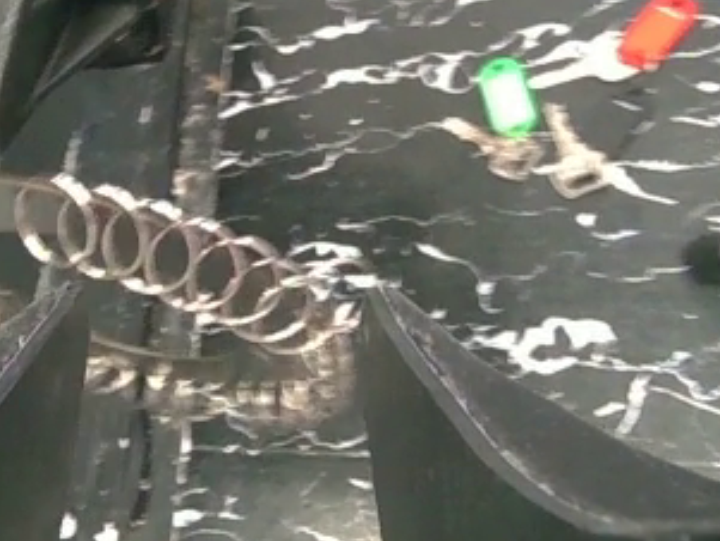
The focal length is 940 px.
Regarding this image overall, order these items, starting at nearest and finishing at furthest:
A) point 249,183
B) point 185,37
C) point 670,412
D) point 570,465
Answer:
point 570,465
point 670,412
point 249,183
point 185,37

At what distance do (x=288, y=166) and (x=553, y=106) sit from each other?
143mm

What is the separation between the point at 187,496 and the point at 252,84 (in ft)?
0.771

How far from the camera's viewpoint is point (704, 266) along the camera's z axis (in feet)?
1.448

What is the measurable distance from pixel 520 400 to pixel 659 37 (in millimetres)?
427

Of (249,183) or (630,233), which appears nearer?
(630,233)

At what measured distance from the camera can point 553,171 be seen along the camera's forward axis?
0.477m

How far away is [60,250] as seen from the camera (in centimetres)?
20.1

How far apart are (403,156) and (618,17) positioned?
0.437ft

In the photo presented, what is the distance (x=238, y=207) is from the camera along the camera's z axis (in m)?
0.514

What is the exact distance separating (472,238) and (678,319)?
99mm

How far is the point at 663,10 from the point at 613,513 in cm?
46.7

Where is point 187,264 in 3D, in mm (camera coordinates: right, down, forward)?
(-36, -1, 194)

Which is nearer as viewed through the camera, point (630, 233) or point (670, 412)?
point (670, 412)

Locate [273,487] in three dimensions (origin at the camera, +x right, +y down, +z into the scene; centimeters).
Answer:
(-4.2, 10.2, 45.2)

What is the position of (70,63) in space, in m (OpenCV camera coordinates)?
(-0.076, -0.054, 0.237)

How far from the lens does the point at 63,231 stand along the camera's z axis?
198 mm

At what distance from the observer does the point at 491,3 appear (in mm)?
524

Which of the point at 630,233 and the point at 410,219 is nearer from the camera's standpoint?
the point at 630,233

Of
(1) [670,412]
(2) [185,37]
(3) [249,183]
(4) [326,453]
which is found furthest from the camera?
(2) [185,37]

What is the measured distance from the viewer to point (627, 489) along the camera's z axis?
7.8 cm

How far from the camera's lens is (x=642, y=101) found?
1.575 ft

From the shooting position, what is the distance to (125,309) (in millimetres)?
462
